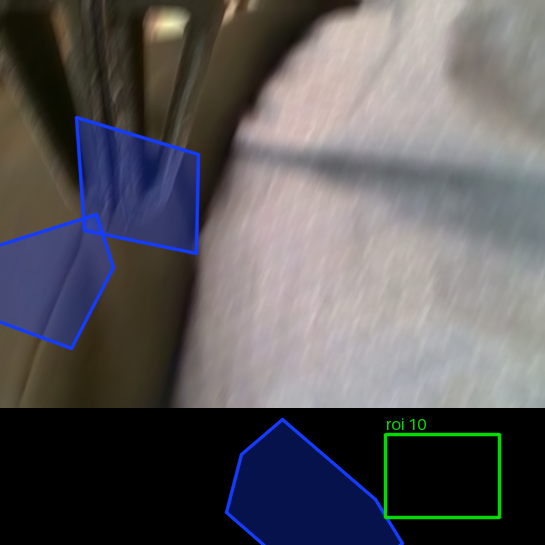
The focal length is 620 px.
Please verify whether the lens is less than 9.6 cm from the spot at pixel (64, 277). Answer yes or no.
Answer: no
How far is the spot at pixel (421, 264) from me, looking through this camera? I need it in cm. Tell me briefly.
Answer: The spot at pixel (421, 264) sits 17.7 cm from the camera.
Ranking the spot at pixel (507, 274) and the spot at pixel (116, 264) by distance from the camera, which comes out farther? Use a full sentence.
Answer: Checking the spot at pixel (507, 274) against the spot at pixel (116, 264), the farther from the camera turns out to be the spot at pixel (116, 264).
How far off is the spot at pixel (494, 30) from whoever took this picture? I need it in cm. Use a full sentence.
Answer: Looking through the camera, the spot at pixel (494, 30) is about 18.8 cm away.
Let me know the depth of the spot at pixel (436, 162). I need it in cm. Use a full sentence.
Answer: The spot at pixel (436, 162) is at a depth of 17.5 cm.
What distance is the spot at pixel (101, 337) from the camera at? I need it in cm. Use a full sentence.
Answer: In this image, the depth of the spot at pixel (101, 337) is roughly 19.1 cm.
